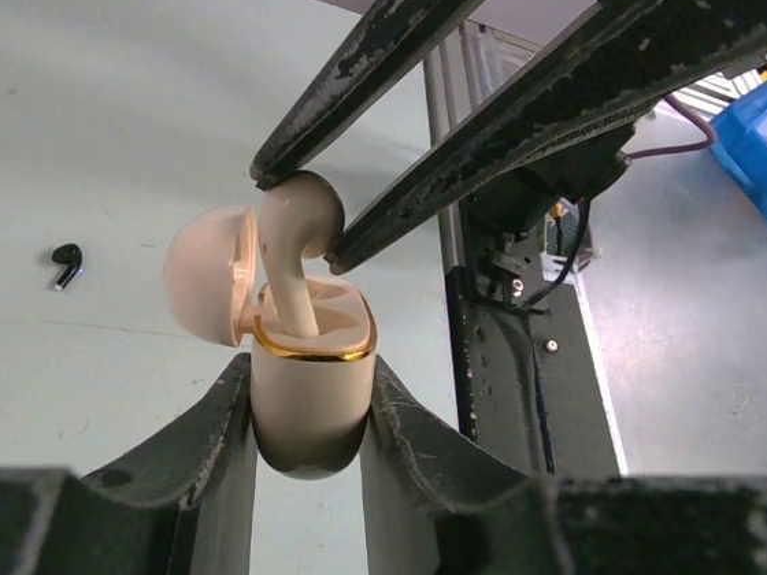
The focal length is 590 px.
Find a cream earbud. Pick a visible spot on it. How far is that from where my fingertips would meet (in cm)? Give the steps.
Where the fingertips would meet: at (314, 368), depth ≈ 14.9 cm
Cream earbud: at (302, 212), depth ≈ 9.7 cm
Forward = object depth − fingertip depth = 9.7 − 14.9 = -5.2 cm
Right of the fingertips ≈ -0.1 cm
Down from the fingertips ≈ -3.2 cm
Distance = √(forward² + right² + down²) = √((-5.2)² + (-0.1)² + (-3.2)²) = 6.1 cm
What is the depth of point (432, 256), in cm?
48.9
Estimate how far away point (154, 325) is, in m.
0.379
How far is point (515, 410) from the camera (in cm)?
43.0
